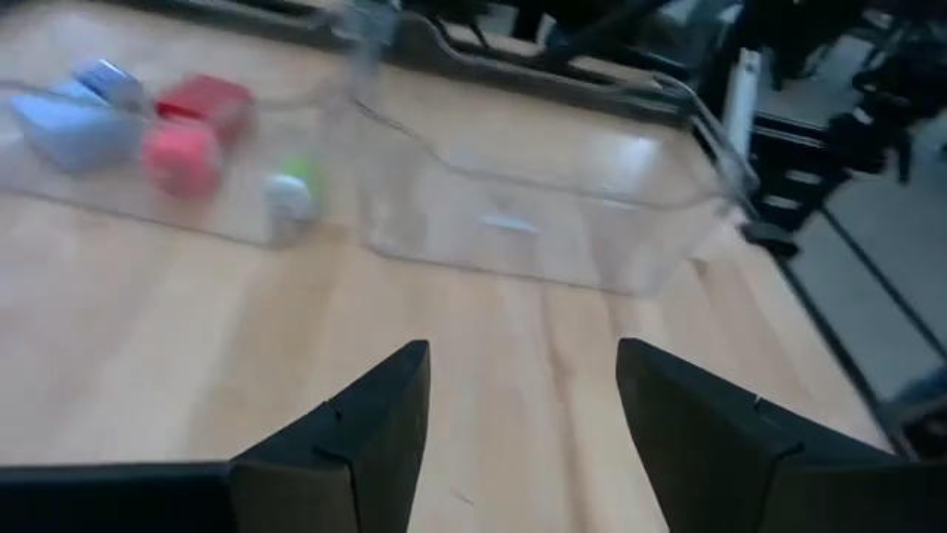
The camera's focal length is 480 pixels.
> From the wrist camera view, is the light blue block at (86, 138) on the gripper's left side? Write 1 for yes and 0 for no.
1
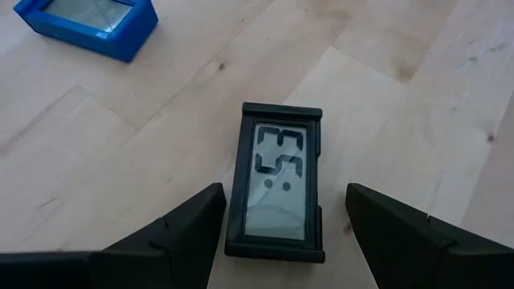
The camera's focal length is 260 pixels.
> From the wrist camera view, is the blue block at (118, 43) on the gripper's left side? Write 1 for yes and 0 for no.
1
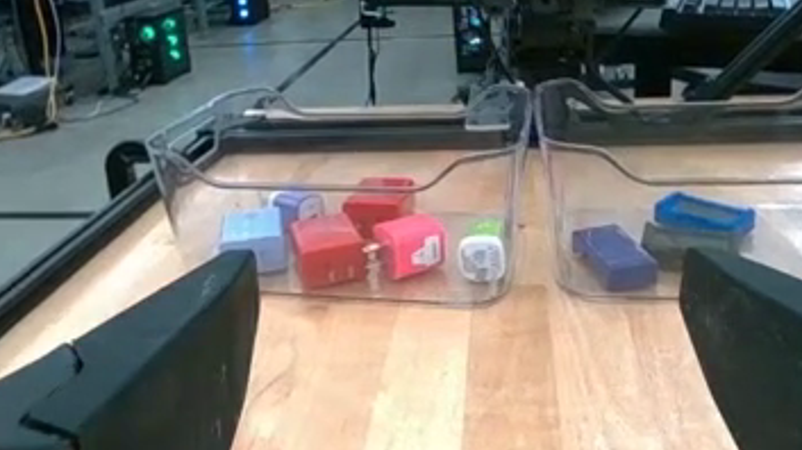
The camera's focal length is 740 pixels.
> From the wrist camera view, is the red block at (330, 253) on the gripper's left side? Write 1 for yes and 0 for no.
1
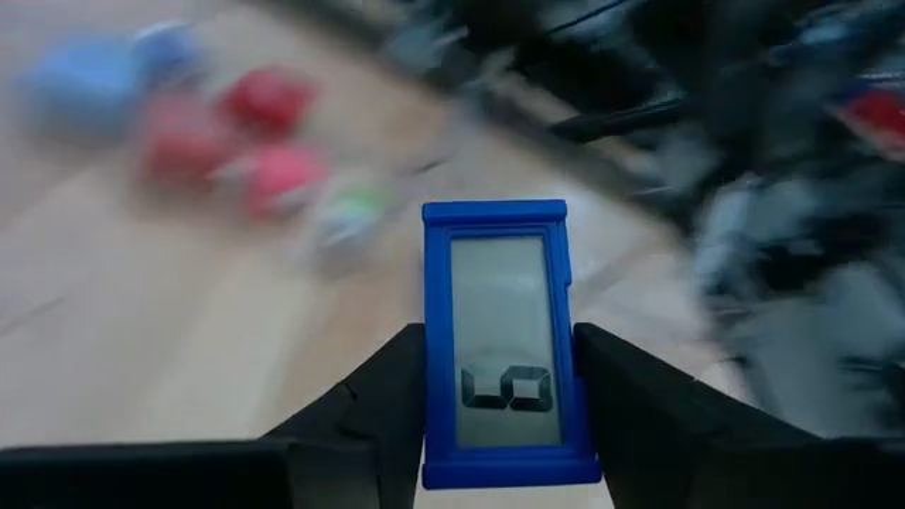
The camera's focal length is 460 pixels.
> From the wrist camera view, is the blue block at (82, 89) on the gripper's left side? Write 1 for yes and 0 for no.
1
